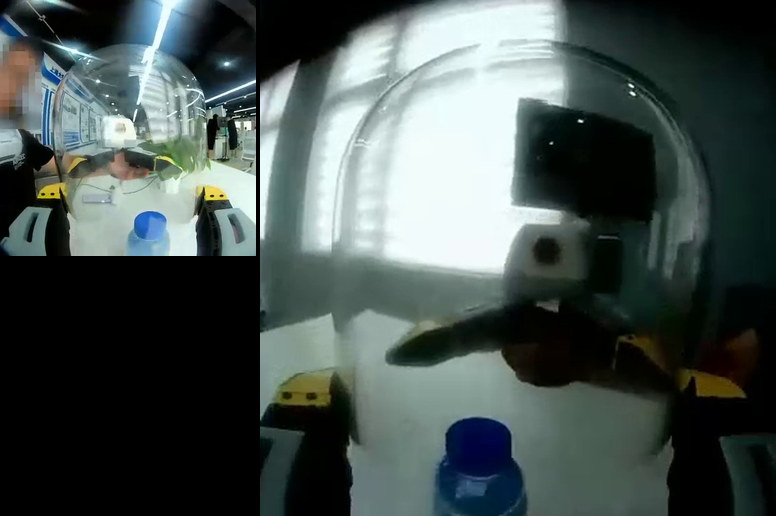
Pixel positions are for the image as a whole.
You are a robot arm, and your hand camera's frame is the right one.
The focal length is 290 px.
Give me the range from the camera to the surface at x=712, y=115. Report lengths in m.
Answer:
1.04 m
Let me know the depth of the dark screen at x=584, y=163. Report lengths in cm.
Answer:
92 cm
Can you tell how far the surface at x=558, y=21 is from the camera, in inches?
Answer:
49 in
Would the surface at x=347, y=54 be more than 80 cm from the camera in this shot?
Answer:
yes
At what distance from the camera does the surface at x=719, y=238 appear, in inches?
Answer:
41 in
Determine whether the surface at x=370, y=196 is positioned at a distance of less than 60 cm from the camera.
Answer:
no
